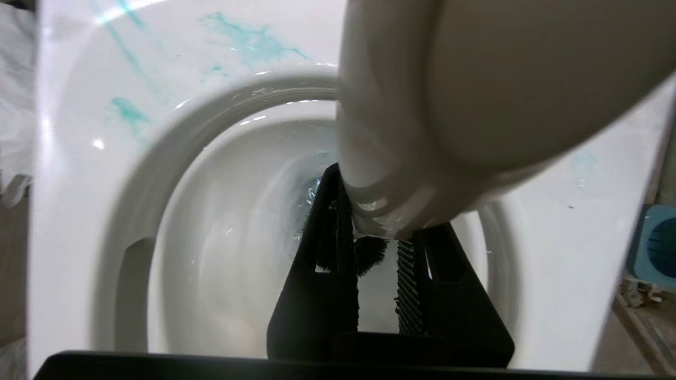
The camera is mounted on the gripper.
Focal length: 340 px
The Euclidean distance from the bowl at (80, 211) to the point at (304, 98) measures 17.3 cm.
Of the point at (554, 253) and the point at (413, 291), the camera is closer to the point at (413, 291).
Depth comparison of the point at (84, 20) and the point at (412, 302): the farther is the point at (84, 20).
